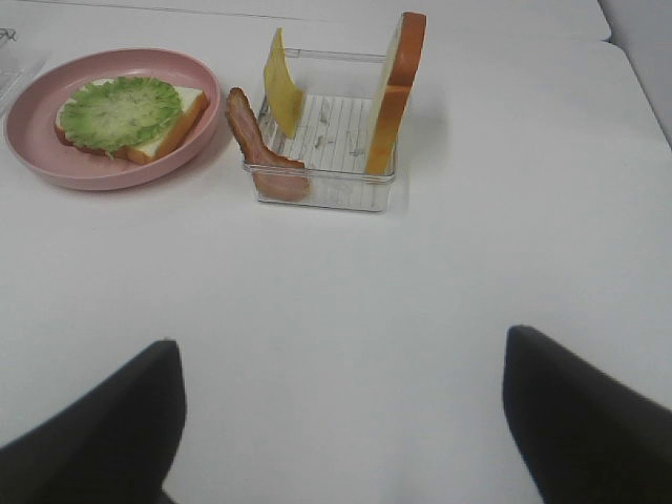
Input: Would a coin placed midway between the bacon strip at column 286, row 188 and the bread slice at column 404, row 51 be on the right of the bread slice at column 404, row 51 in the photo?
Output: no
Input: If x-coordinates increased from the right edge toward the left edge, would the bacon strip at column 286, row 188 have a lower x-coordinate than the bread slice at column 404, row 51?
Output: no
